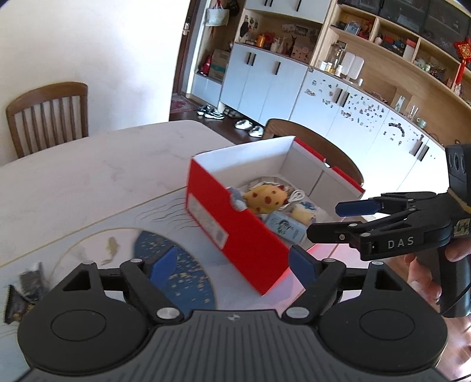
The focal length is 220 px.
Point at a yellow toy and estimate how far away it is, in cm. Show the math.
Location: (265, 198)
Edges: (261, 185), (271, 212)
Span in the image = √((271 - 261)² + (212 - 185)²) = 29 px
Physical span ≈ 4.9 cm
Depth = focal length × physical span / span in the image = 220 × 4.9 / 29 = 37.2 cm
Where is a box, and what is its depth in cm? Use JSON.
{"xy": [220, 60], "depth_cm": 235.0}
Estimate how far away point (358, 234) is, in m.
0.150
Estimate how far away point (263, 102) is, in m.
2.178
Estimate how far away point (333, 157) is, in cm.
74.8
